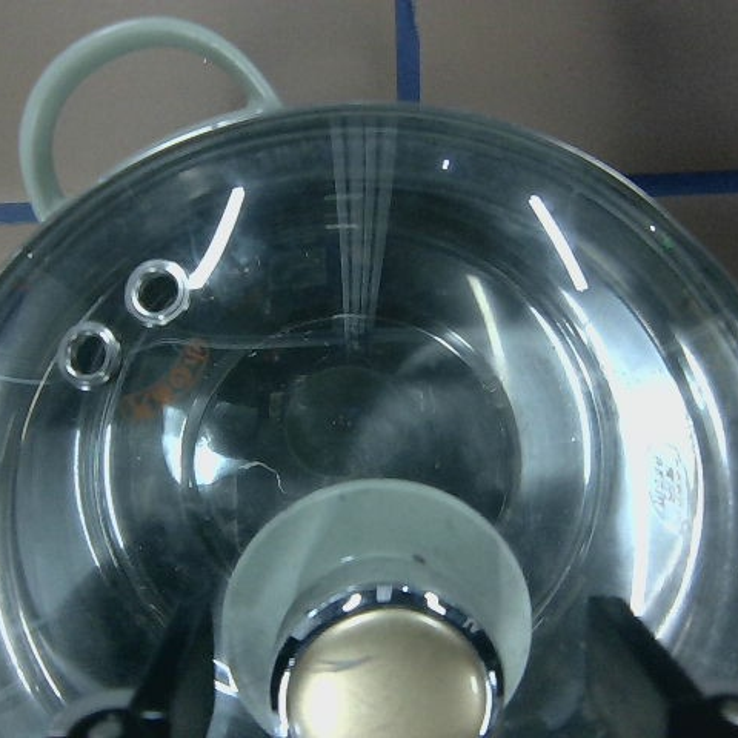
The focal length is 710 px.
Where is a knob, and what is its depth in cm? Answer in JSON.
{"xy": [385, 677], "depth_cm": 13.1}
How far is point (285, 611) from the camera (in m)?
0.149
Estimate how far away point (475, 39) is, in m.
0.295
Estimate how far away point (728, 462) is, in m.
0.195
